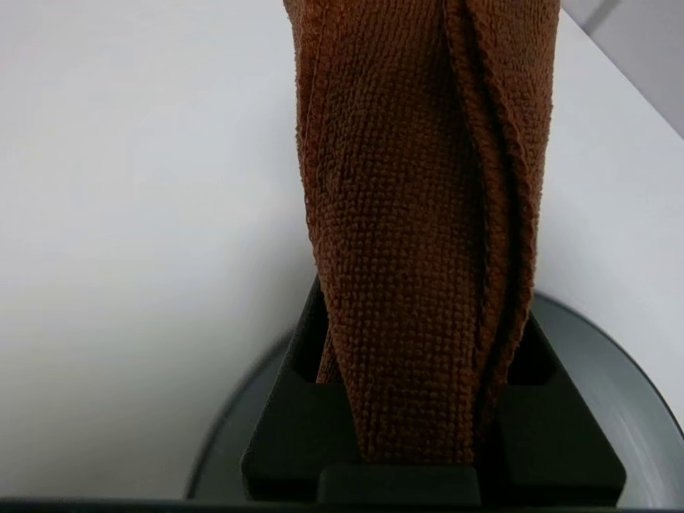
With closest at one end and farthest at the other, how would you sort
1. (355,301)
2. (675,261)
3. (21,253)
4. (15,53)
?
1. (355,301)
2. (21,253)
3. (15,53)
4. (675,261)

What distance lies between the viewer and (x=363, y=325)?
0.07m

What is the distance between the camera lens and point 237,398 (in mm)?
218

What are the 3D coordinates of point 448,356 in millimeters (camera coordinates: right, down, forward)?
(16, 15, 67)

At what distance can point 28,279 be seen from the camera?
0.22m

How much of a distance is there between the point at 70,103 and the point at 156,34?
0.06m

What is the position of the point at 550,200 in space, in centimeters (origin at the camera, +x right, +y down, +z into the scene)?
(12.6, -3.4, 27.5)

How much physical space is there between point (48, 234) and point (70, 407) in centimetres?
8.2

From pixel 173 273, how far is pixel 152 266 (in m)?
0.01

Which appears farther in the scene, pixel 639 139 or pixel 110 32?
pixel 639 139

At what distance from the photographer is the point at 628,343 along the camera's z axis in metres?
0.25

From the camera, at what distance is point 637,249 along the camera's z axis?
0.901 feet

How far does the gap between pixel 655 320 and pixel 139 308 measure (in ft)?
0.93

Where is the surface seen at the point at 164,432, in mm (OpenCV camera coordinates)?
(-80, 80, 212)

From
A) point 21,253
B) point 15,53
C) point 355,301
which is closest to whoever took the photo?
point 355,301

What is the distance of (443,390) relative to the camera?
6.6 cm

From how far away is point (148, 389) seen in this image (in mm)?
216

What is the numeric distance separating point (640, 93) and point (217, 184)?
291mm

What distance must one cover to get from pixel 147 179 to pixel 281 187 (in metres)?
0.07

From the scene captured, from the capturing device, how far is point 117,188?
0.24 m

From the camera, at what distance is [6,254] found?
0.22 meters

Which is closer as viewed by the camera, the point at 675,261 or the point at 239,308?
the point at 239,308

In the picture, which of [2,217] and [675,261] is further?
[675,261]
